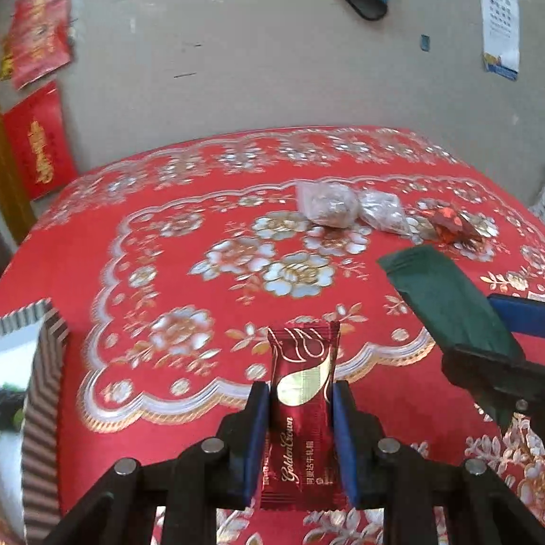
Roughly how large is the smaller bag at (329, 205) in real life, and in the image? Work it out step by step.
Real size ≈ 5.8 cm
Endpoints: (297, 204), (358, 206)
Apparent size = √((358 - 297)² + (206 - 204)²) = 61 px
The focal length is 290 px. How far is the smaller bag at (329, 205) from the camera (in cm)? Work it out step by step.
Depth = focal length × real size / apparent size = 290 × 5.8 / 61 = 27.6 cm
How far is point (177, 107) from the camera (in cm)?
45.5
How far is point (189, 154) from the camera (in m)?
0.447
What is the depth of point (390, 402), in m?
0.166
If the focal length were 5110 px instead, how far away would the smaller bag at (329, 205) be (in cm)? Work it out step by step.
Depth = focal length × real size / apparent size = 5110 × 5.8 / 61 = 485.9 cm
